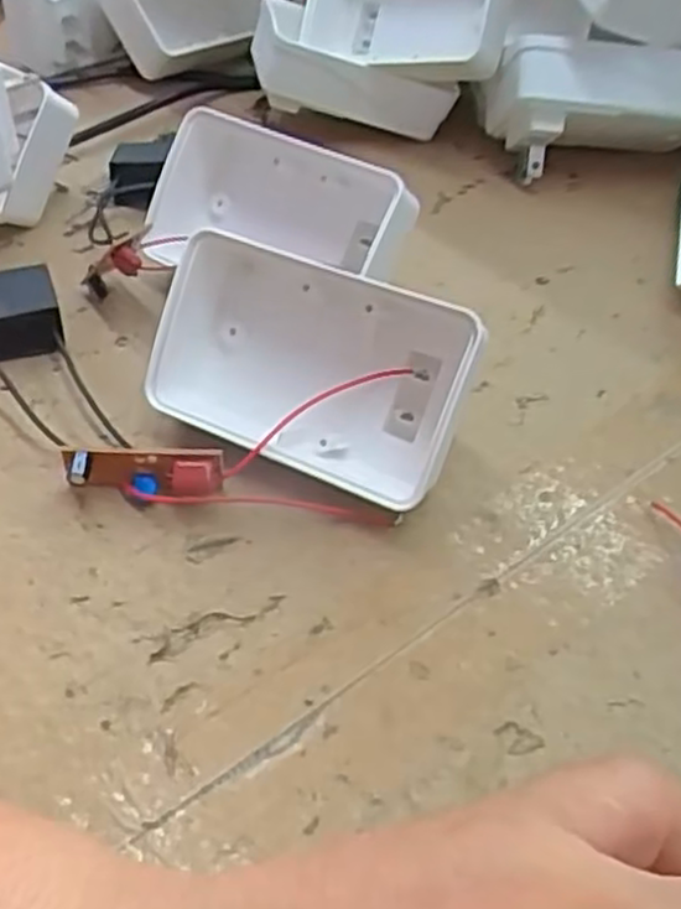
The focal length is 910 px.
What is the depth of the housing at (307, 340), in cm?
26.7
